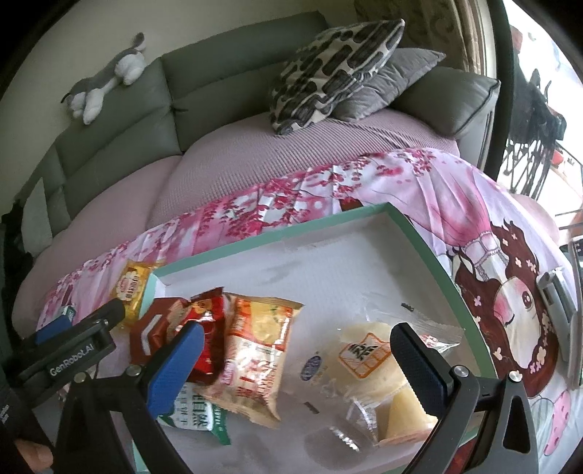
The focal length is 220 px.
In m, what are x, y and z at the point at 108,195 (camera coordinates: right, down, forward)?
(-0.734, -0.240, 0.625)

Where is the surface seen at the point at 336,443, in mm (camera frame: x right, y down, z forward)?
(29, 134, 117)

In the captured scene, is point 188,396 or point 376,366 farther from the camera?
point 188,396

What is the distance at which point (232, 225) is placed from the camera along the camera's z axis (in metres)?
0.298

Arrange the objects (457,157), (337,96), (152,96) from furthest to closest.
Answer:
(152,96) > (337,96) > (457,157)

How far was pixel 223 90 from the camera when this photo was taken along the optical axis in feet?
2.200

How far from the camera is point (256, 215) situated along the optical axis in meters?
0.295

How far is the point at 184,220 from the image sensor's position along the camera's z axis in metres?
0.338

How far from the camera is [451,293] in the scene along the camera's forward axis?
15.0 cm

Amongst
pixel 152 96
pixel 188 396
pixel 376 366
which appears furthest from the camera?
pixel 152 96

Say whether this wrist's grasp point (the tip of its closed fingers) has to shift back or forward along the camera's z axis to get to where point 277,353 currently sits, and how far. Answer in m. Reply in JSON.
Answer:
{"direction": "forward", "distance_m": 0.019}

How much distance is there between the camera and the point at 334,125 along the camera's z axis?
440 mm

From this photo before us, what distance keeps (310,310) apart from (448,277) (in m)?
0.123

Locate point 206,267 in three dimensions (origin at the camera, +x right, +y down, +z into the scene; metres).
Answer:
(-0.102, 0.011, 0.241)

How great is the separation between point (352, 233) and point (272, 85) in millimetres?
520

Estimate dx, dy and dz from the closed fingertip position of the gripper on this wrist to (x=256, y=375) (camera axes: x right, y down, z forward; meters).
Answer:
(-0.027, 0.041, 0.003)

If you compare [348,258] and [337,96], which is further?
[337,96]

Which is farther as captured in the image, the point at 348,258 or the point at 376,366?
the point at 348,258

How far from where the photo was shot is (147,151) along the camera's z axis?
71.7cm

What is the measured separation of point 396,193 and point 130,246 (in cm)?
45.0

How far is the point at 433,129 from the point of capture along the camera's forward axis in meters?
0.420

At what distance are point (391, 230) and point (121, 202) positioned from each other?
0.739 meters

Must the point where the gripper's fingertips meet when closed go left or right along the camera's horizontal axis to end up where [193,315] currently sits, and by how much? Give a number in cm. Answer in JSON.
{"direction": "left", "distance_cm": 8.0}

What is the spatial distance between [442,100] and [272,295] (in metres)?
0.605

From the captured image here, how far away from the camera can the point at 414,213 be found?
9.68 inches

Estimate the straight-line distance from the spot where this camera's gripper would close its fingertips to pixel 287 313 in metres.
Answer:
0.045

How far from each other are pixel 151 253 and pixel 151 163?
0.703 m
